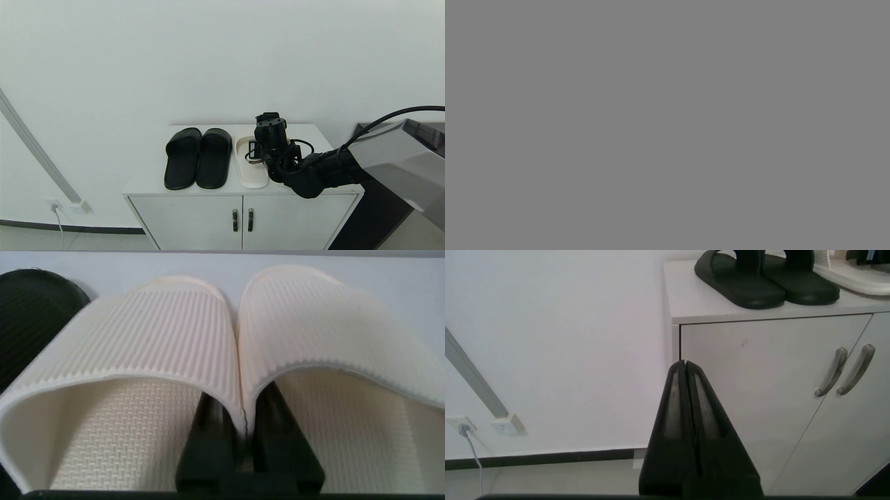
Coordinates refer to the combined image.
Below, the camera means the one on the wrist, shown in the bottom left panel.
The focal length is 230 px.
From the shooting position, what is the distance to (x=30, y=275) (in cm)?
16.7

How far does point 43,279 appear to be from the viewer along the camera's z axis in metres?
0.166

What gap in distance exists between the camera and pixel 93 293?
177 millimetres

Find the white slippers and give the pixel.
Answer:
(160,340)

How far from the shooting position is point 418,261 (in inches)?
6.68
